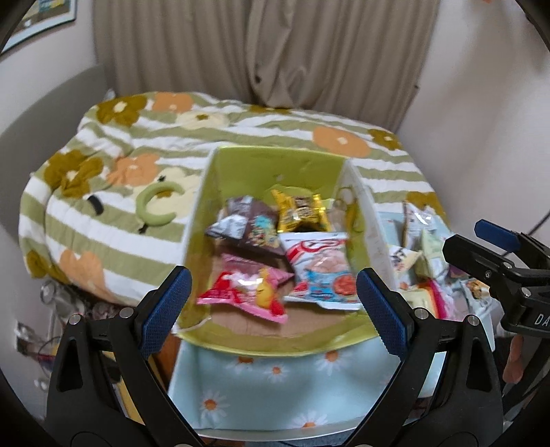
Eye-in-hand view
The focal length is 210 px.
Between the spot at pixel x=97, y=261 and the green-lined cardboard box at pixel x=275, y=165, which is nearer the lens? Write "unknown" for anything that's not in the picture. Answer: green-lined cardboard box at pixel x=275, y=165
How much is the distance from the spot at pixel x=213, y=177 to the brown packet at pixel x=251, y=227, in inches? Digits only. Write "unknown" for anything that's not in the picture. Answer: 4.5
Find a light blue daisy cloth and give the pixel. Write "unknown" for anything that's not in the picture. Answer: x=275, y=374
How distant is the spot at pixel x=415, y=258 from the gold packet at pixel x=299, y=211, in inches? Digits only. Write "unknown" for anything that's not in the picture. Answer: 9.2
